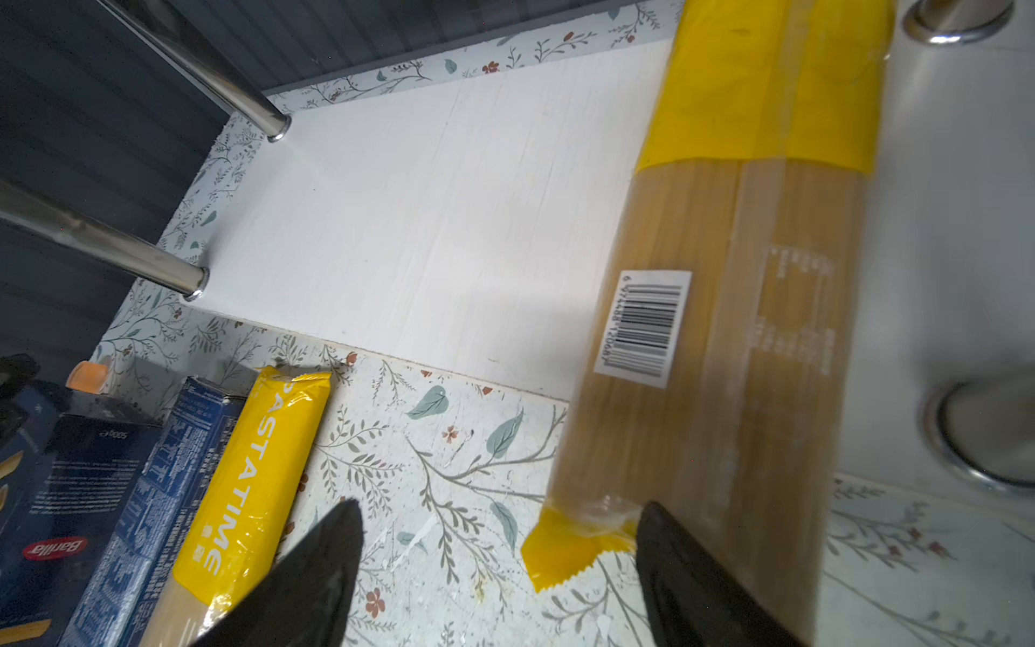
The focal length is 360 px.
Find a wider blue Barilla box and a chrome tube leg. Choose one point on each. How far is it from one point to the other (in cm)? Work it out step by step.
Wider blue Barilla box: pixel (120, 598), depth ≈ 25.9 cm
Chrome tube leg: pixel (217, 70), depth ≈ 30.5 cm
Gap in the image plane ≈ 38.3 cm
Depth gap = 30.5 − 25.9 = 4.6 cm
Total distance = √(gap in the image plane² + depth gap²) = √(38.3² + 4.6²) = 38.6 cm
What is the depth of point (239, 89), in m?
0.319
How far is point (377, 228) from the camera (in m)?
0.245
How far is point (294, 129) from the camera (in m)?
0.349
